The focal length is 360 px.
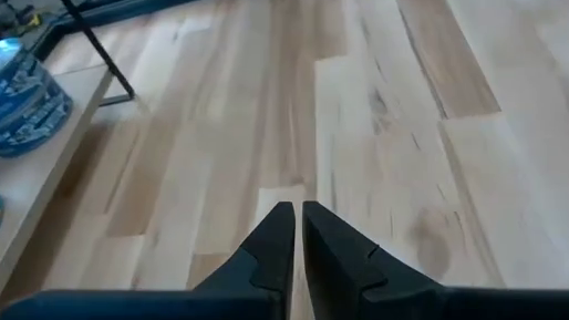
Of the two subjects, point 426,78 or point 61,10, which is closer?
point 426,78

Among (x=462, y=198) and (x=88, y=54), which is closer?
(x=462, y=198)

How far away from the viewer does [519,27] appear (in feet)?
1.016

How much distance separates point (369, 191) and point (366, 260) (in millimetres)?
180

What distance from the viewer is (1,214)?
25.2 centimetres

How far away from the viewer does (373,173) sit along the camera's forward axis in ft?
0.830

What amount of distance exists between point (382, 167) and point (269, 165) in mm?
85

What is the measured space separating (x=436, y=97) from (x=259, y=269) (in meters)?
0.259

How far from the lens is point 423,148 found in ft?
0.837

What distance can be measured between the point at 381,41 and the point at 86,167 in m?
0.307

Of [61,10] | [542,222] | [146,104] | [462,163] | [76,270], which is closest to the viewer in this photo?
[542,222]

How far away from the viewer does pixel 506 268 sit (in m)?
0.194

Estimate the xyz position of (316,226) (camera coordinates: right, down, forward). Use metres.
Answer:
(0.007, 0.016, 0.087)

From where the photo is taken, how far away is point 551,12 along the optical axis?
1.019 feet

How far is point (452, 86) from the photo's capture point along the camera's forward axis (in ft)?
0.938

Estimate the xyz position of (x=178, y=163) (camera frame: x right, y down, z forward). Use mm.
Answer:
(-92, 3, 309)

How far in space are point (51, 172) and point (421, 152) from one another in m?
0.282

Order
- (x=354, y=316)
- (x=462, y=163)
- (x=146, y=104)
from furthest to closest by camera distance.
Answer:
(x=146, y=104) > (x=462, y=163) > (x=354, y=316)

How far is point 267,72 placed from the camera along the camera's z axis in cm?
35.9

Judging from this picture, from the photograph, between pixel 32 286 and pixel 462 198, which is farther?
pixel 32 286

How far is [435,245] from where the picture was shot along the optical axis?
211 mm

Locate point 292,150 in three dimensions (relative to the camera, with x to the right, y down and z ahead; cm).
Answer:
(0.6, -0.8, 28.5)

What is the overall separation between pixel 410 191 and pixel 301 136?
0.095 meters
